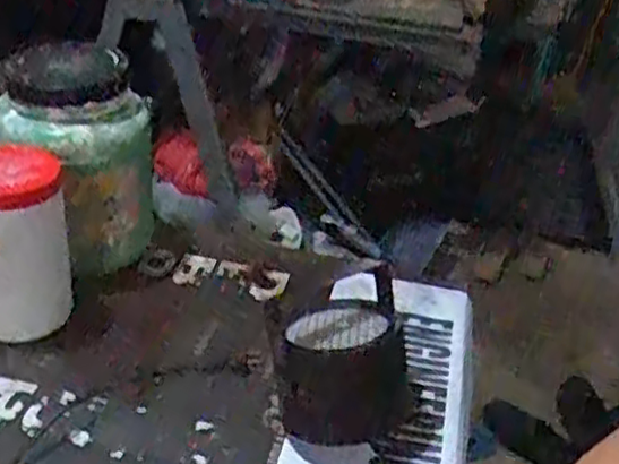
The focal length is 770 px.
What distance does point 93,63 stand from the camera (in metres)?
0.791

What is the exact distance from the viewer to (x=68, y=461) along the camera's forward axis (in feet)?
2.140

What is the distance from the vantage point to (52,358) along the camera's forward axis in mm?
752

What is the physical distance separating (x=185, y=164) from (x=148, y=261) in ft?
4.739

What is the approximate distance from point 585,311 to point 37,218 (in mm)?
483

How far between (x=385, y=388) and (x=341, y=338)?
0.348ft

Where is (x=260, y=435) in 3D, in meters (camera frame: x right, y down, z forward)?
(-0.042, 0.177, 0.677)

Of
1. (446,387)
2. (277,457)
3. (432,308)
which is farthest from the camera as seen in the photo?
(432,308)

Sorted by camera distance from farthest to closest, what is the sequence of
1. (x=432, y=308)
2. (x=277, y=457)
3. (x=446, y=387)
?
1. (x=432, y=308)
2. (x=446, y=387)
3. (x=277, y=457)

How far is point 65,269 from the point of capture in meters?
0.761

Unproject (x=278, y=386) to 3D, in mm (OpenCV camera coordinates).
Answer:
(-28, 144, 723)

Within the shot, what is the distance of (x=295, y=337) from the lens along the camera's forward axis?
0.652m

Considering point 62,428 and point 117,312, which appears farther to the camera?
point 117,312

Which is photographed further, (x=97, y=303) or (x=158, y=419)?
(x=97, y=303)

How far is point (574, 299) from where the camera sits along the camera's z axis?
583mm

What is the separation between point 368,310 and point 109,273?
0.281 metres

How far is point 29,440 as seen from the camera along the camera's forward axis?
2.190 feet

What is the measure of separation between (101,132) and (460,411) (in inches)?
17.13

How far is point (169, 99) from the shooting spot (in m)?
2.088

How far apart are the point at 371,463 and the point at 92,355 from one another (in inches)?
11.29

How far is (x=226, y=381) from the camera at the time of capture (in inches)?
28.81

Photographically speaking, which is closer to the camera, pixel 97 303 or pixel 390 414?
pixel 390 414

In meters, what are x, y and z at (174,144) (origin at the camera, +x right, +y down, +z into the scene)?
(-0.397, -0.259, 2.300)
